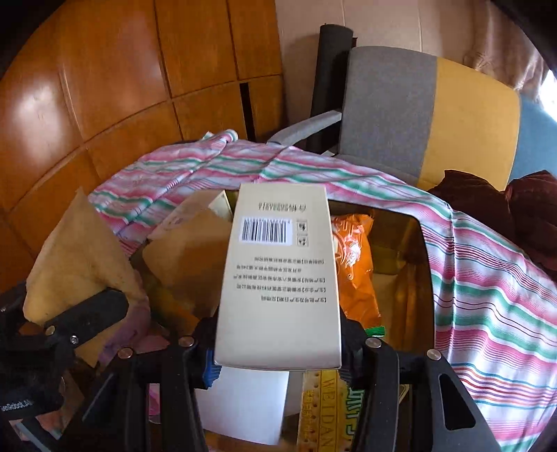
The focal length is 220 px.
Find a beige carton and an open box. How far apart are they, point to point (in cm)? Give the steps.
Beige carton: at (279, 278), depth ≈ 8.9 cm
Open box: at (423, 264), depth ≈ 15.2 cm
Difference across the image ≈ 12.4 cm
Depth difference = 15.2 − 8.9 = 6.3 cm
Total distance = √(difference across the image² + depth difference²) = √(12.4² + 6.3²) = 13.9 cm
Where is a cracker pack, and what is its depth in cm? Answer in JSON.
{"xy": [323, 410], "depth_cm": 8.6}
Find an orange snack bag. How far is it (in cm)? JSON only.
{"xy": [355, 271], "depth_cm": 14.9}
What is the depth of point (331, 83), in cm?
75.6
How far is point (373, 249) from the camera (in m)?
0.219
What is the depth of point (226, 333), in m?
0.077
